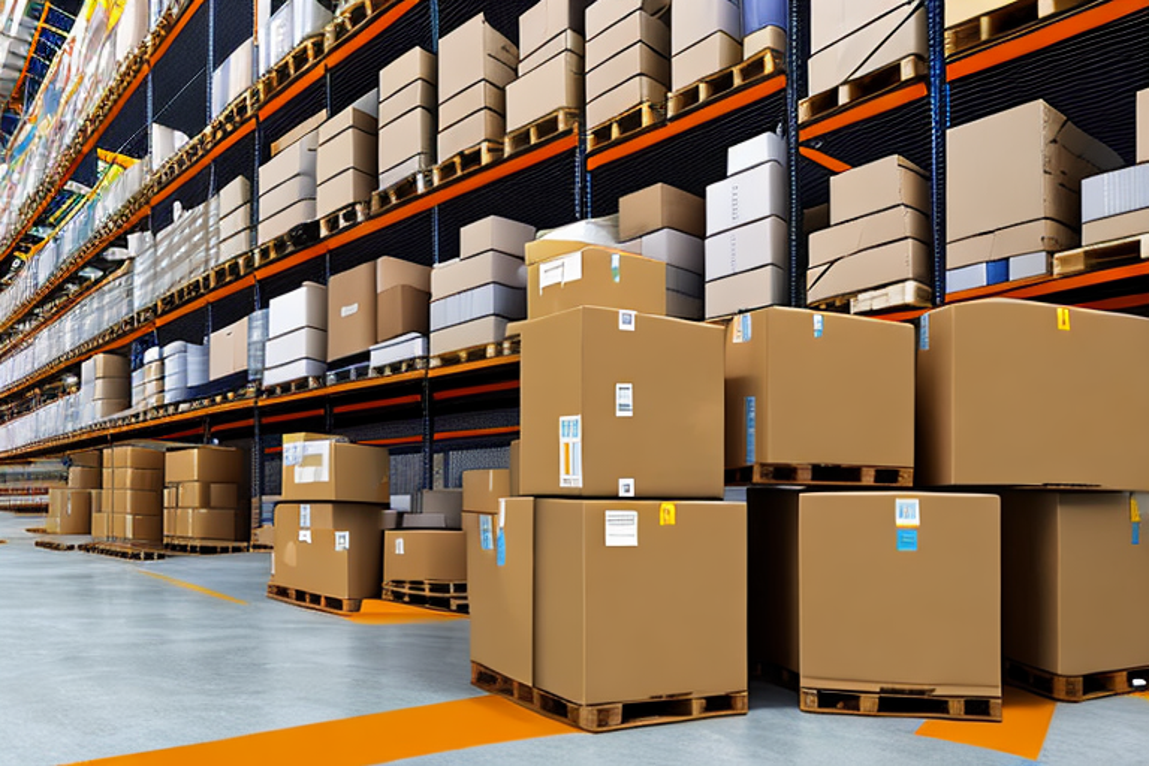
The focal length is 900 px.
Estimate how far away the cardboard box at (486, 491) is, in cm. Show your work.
Edges: (462, 489), (511, 489)
Physical span ≈ 29.1 cm
Span in pixels = 511 - 462 = 49 px
Depth = focal length · physical span / span in pixels = 900 · 29.1 / 49 = 534.5 cm
